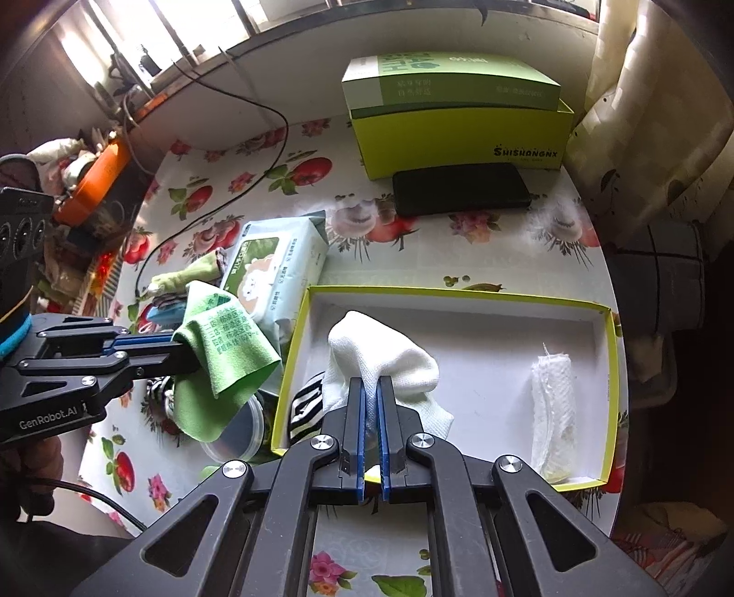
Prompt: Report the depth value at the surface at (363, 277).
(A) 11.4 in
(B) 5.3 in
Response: (A) 11.4 in

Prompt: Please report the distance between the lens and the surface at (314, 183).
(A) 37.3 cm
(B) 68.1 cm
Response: (A) 37.3 cm

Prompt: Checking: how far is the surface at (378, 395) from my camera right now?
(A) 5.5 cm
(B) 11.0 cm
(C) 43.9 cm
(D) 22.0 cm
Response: (B) 11.0 cm

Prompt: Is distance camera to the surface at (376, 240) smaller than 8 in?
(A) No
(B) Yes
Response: (A) No

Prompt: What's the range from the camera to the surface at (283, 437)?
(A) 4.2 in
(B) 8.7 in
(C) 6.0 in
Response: (B) 8.7 in

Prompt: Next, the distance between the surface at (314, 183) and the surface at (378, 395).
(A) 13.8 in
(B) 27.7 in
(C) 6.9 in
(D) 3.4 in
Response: (A) 13.8 in

